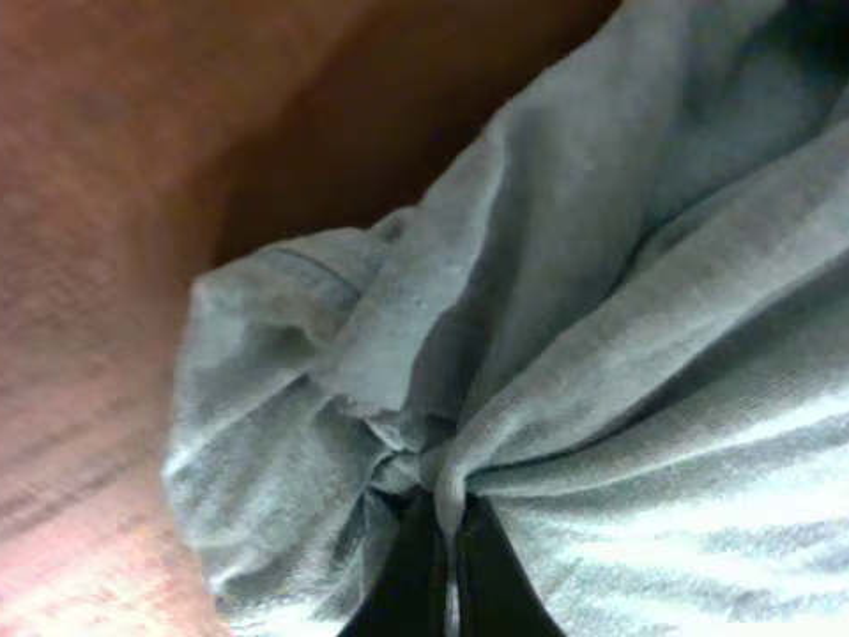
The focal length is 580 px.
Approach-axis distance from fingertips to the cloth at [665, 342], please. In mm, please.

16

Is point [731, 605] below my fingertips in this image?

yes

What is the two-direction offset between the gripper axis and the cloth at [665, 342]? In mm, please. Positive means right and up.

(36, 25)

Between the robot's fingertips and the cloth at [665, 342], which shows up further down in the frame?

the robot's fingertips

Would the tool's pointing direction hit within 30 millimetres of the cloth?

no

